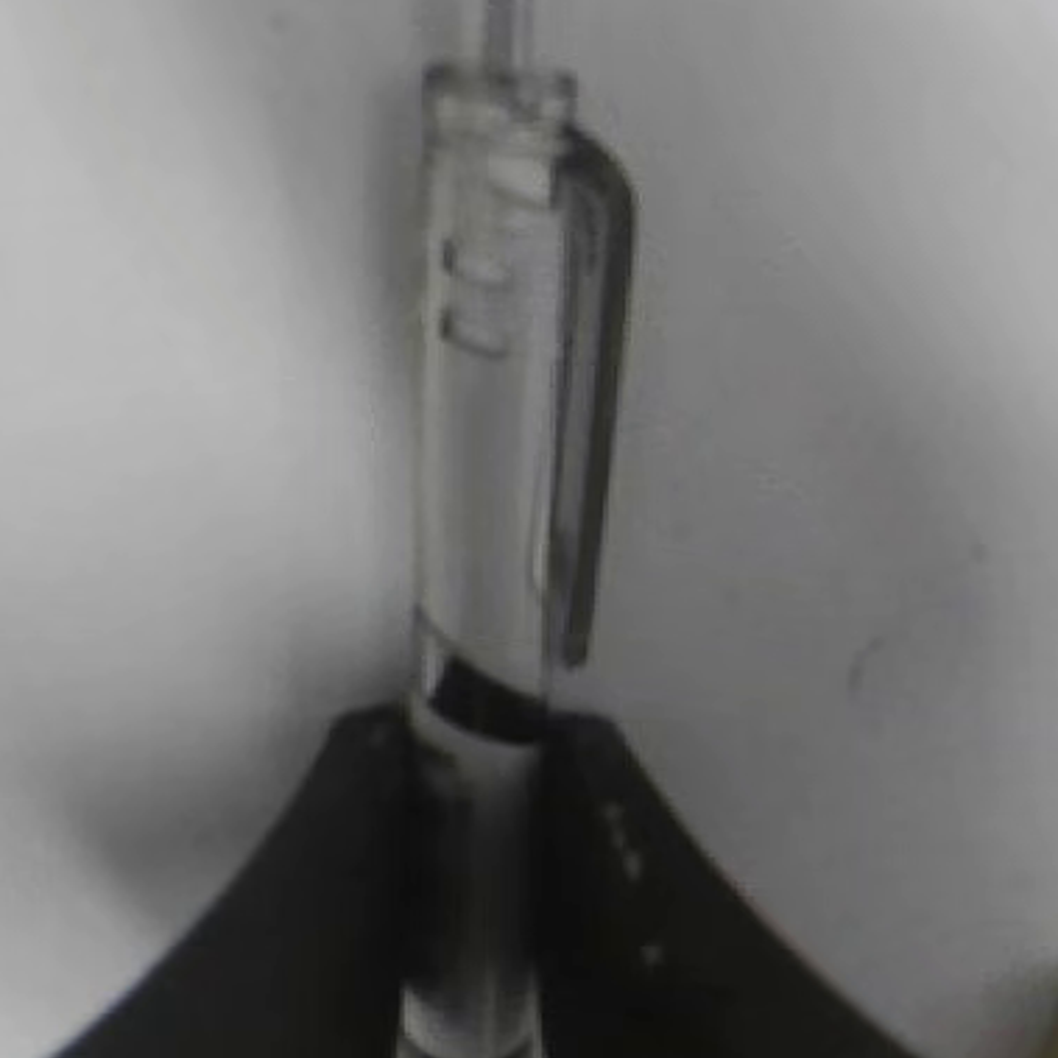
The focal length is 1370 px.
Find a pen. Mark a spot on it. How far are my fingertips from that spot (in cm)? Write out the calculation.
Where the fingertips would meet: at (469, 808), depth: about 12.0 cm
Pen: at (529, 241), depth: about 9.6 cm
Forward = object depth - fingertip depth = 9.6 - 12.0 = -2.4 cm
Right of the fingertips: about 0.4 cm
Down from the fingertips: about -4.6 cm
Distance = sqrt(forward^2 + right^2 + down^2) = sqrt((-2.4)^2 + 0.4^2 + (-4.6)^2) = 5.2 cm
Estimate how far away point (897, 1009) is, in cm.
12.8
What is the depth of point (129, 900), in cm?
12.1
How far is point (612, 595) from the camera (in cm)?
11.2
